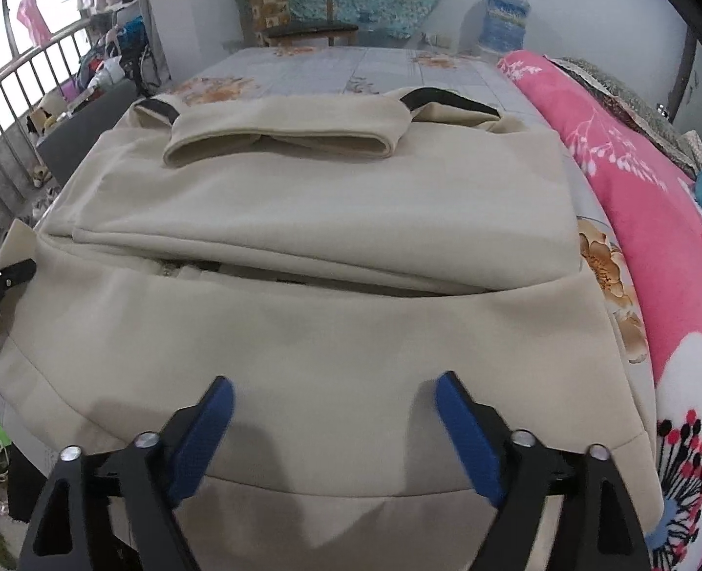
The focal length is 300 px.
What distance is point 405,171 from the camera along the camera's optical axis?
7.10 inches

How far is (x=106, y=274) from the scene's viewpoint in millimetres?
141

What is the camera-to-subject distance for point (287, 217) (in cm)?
15.0

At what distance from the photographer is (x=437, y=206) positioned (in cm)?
15.2

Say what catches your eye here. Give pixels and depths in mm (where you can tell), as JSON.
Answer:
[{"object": "rolled pink blanket", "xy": [654, 252]}, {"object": "jacket", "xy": [317, 213], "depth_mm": 152}]

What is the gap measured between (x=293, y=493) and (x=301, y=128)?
21.4 centimetres

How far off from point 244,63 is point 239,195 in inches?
18.44

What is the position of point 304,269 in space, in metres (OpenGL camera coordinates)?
(-0.022, 0.008, -0.139)

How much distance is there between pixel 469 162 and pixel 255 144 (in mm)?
157

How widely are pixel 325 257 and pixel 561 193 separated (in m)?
0.175

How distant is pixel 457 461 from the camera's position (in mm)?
101

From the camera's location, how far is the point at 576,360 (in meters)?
0.121

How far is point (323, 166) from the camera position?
0.615 ft

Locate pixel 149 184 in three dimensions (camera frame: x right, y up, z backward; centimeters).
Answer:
(-15.0, 7.9, -18.1)

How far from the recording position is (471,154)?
19.0cm

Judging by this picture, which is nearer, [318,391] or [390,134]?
[318,391]

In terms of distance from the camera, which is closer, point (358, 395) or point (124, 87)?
point (358, 395)

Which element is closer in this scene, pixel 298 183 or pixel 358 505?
pixel 358 505
